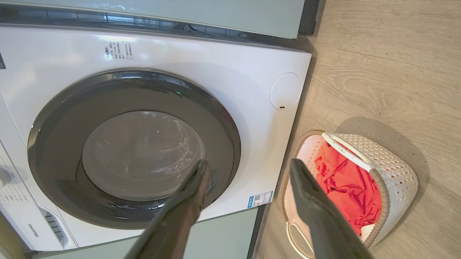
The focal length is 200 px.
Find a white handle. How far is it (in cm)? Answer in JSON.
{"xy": [352, 157], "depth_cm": 32.7}
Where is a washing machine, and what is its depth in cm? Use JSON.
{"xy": [124, 104], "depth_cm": 44.0}
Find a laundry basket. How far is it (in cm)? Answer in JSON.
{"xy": [391, 172], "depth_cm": 32.1}
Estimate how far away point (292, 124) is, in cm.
67.5
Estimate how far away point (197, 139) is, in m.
0.561
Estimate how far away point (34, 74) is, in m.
0.370
